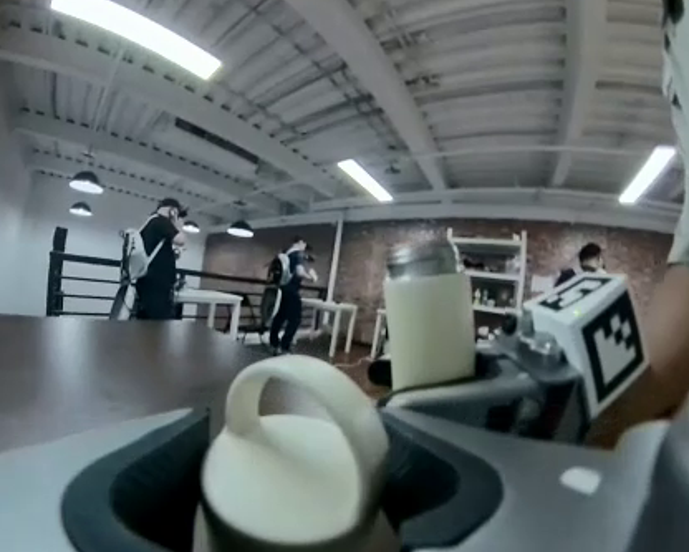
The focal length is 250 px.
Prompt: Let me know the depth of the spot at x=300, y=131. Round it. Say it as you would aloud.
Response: ten feet

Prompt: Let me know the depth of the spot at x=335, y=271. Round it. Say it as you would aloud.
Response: sixteen feet

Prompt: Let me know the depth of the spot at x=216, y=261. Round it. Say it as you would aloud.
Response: seventeen feet

